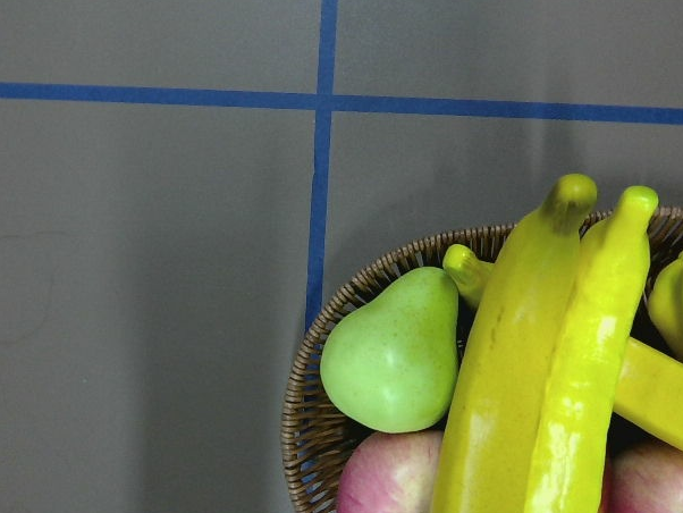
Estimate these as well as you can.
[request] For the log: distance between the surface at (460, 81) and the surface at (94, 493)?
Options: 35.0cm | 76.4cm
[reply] 35.0cm
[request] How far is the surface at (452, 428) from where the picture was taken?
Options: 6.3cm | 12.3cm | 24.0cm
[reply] 24.0cm
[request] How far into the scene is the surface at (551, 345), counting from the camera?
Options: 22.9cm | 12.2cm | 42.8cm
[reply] 22.9cm
